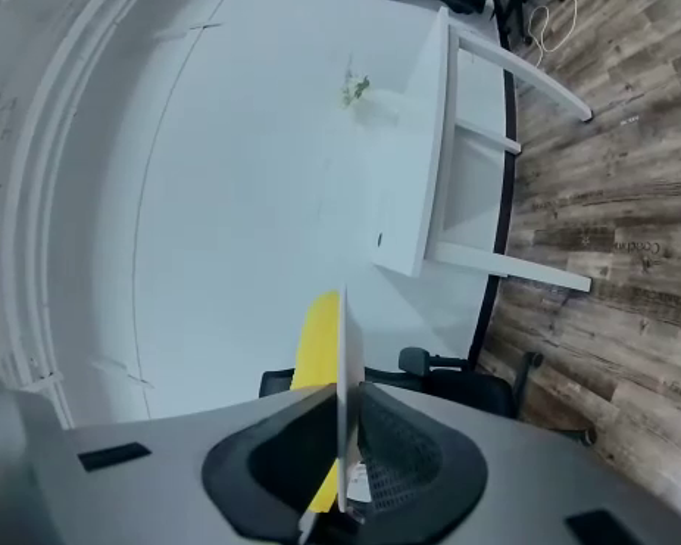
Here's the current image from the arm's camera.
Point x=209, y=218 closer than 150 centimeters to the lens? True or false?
True
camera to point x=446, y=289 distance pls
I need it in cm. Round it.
Approx. 117 centimeters
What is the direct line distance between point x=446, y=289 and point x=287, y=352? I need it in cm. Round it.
Approx. 96 centimeters
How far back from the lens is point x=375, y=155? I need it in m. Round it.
Approx. 1.07 meters
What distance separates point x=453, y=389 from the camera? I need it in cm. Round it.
Approx. 73 centimeters
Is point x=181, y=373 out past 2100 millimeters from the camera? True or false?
False
